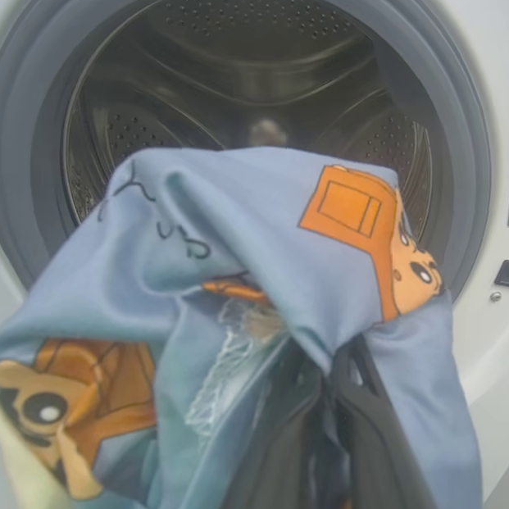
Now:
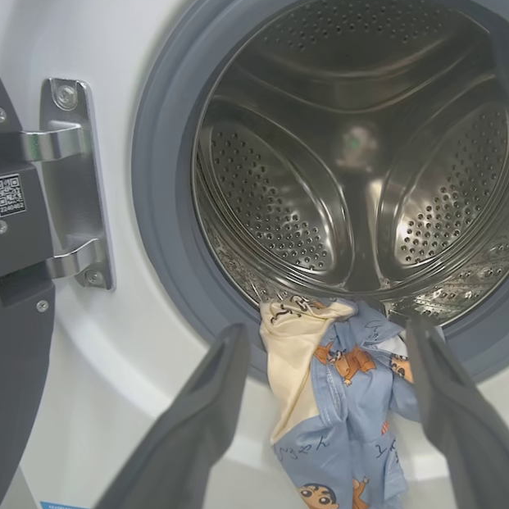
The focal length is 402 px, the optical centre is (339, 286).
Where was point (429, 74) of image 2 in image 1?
[339, 73]
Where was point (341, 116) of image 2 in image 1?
[249, 108]
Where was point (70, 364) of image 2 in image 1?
out of view
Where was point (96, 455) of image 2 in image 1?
out of view
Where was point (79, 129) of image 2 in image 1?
out of view
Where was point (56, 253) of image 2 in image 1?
out of view
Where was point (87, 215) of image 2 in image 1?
out of view
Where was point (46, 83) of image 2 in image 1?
out of view
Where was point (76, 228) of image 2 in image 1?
out of view
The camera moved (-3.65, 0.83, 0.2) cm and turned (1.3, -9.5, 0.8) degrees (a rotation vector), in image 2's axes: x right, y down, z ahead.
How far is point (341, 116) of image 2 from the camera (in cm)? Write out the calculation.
Same point in image 1: (249, 108)
Lens distortion: small
Without the rotation = (249, 108) rotated by (-1.3, 9.5, -0.8) degrees = (315, 124)
Shift in x = 315 - 341 = -26 px
Pixels from centre = 315 - 339 = -24 px
Depth = (focal length * move right - pixels from centre * move ahead) / shift = (402 * (-3.65) - (-24) * 0.2) / (-26) = (-1467.3 - (-4.8)) / (-26) = -1462.5 / (-26) = 56.2 cm
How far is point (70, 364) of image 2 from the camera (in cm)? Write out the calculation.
Same point in image 1: out of view, so can't triangulate
Depth ≈ 30.9 cm
